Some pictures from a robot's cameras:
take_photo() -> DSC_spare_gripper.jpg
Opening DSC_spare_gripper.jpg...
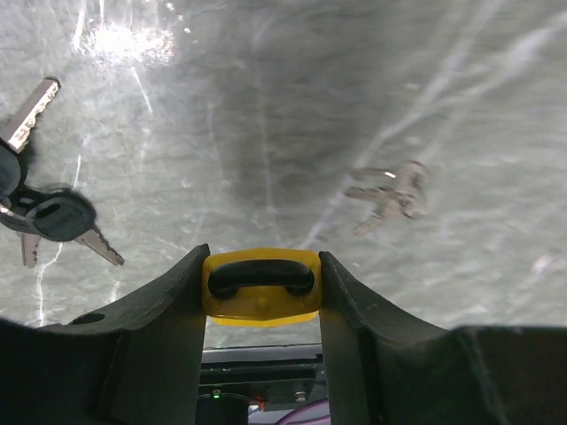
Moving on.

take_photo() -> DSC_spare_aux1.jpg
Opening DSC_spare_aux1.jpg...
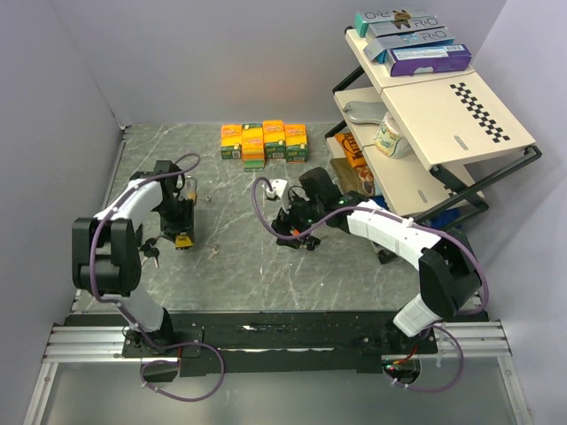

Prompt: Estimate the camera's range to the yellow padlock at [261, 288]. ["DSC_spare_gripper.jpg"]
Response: 127 mm

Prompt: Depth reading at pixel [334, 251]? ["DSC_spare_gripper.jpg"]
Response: 225 mm

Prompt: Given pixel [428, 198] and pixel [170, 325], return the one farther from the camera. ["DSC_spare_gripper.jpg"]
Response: pixel [428, 198]

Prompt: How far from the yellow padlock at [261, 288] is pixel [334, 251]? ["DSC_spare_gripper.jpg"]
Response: 106 mm

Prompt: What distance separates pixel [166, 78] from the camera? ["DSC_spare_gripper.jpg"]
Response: 137 mm

